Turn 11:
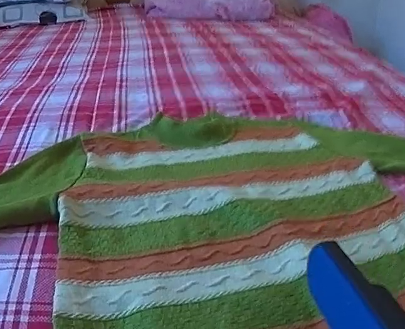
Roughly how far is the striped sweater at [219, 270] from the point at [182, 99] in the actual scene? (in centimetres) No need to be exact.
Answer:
About 45 cm.
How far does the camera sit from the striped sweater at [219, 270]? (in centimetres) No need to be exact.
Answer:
About 35 cm.
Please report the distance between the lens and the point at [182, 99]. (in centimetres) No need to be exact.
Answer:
About 73 cm.
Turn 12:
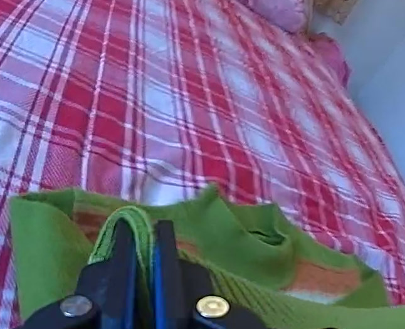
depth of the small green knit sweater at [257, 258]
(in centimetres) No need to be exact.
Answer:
About 33 cm.
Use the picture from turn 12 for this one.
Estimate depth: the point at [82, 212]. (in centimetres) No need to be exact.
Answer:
About 25 cm.
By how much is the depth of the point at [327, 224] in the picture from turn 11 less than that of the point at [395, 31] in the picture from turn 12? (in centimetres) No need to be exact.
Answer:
151 cm.
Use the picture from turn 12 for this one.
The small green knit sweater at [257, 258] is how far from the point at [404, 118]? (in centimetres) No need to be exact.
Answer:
About 187 cm.
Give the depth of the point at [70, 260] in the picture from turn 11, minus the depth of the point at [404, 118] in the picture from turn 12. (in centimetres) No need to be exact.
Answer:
-150 cm.
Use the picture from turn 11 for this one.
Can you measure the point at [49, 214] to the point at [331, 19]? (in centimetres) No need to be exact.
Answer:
About 179 cm.
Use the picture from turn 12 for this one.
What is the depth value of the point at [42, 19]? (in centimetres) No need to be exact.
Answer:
About 42 cm.
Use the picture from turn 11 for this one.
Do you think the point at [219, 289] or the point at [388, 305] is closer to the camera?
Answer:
The point at [388, 305].
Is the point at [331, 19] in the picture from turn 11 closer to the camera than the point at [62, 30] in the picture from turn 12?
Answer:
No.
